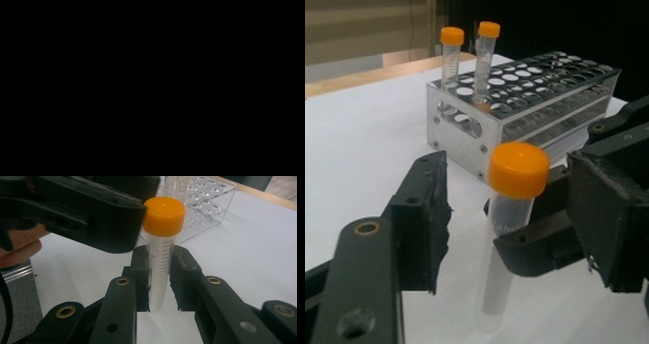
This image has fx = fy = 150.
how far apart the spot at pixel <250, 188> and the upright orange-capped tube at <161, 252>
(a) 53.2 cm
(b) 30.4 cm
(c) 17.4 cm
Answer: (a) 53.2 cm
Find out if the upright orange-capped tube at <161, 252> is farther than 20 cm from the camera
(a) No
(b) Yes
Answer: (a) No
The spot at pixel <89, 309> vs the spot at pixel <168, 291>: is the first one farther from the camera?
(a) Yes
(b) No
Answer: (b) No
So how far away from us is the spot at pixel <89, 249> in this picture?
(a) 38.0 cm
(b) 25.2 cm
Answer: (b) 25.2 cm
